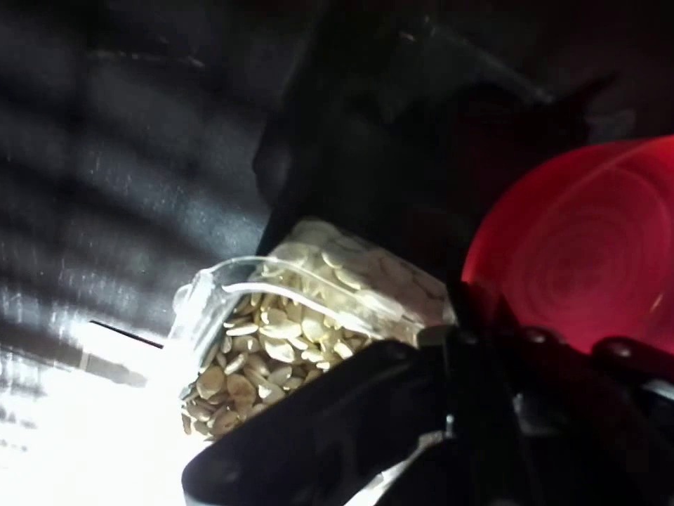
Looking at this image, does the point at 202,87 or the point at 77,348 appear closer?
the point at 202,87

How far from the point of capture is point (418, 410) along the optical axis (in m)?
0.121

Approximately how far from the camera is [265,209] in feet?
0.808

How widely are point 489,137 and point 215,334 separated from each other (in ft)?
0.485

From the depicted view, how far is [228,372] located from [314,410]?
0.177m

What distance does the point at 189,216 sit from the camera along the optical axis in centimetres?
25.8

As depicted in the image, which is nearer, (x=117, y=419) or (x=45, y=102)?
(x=45, y=102)

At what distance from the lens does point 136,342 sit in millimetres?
330

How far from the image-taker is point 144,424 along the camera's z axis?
0.392 m

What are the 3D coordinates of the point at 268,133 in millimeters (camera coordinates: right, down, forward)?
(-28, -50, 221)

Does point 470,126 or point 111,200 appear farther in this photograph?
point 111,200

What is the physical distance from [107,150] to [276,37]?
3.89 inches

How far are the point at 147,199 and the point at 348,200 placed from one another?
0.097 meters

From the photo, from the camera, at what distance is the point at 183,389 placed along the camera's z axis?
27.2 cm

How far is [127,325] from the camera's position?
0.320 metres

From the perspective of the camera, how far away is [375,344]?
0.122 meters

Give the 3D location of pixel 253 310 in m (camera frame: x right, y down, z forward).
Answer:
(-0.039, 0.027, 0.248)
